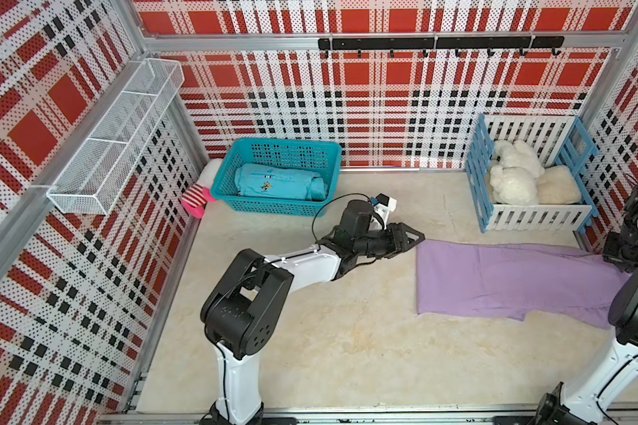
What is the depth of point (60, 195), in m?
0.64
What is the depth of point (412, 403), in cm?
80.2
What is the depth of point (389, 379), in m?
0.83
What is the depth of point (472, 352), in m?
0.86
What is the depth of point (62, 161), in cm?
66.3
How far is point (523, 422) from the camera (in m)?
0.76
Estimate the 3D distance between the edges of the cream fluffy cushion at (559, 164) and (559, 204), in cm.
13.7
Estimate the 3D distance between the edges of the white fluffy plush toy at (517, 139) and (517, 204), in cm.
23.3
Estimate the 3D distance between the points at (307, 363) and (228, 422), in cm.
24.1
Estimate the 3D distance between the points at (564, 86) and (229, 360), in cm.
106.6
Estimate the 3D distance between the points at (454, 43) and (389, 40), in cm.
16.1
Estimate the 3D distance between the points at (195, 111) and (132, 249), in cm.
44.8
